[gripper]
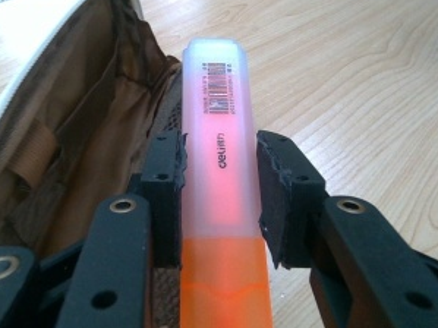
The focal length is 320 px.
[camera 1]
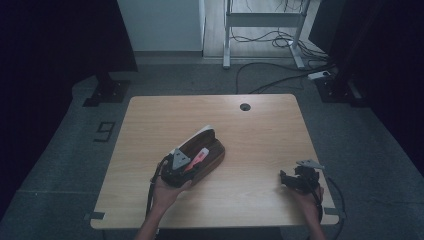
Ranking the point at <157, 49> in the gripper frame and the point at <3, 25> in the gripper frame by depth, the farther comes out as the point at <3, 25> in the gripper frame.
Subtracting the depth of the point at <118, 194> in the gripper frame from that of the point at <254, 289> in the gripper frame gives -5.5 inches.
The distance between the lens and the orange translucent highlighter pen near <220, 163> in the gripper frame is 4.0 inches.
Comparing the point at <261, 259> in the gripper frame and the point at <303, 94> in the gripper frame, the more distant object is the point at <303, 94> in the gripper frame.
